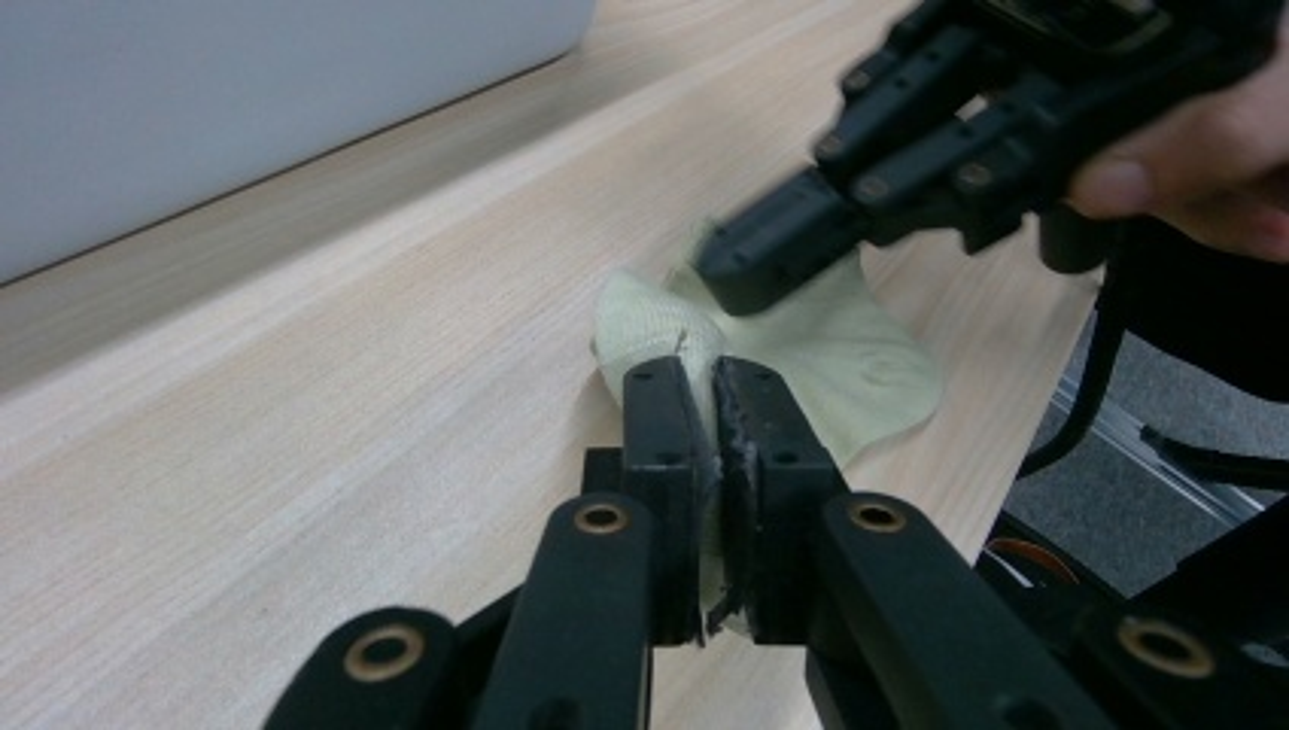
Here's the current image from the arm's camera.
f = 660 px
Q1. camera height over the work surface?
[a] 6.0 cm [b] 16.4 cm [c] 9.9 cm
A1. b

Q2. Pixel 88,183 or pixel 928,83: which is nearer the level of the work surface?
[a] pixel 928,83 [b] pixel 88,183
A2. b

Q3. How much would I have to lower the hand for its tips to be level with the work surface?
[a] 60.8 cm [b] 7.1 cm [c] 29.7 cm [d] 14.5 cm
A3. b

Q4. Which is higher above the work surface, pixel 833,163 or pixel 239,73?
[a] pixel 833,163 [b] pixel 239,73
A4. a

